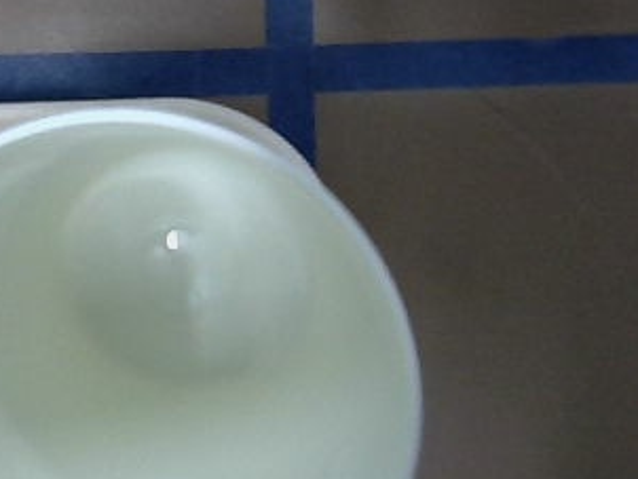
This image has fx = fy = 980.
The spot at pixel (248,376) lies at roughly 20.4 cm from the camera.
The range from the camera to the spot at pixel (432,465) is 21.4 cm.
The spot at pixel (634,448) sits 21.5 cm from the camera.
